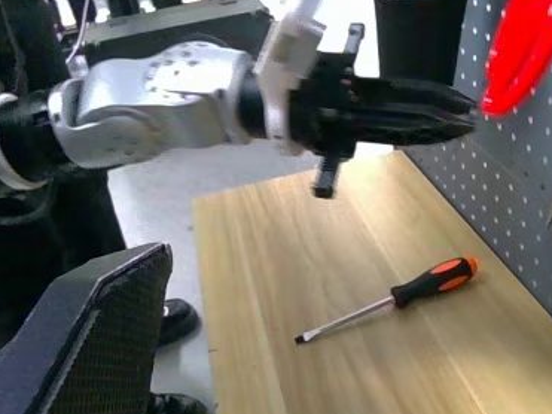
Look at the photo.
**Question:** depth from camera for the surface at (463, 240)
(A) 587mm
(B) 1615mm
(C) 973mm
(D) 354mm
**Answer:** A

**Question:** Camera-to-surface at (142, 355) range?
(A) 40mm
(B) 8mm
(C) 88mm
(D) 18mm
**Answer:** C

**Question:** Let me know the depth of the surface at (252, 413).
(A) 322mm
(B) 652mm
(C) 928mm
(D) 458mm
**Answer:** D

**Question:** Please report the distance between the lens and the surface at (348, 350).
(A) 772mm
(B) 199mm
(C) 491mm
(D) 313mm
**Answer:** C

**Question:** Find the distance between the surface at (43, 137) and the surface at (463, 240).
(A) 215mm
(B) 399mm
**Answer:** B

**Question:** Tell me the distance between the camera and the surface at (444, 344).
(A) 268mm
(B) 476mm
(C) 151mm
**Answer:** B

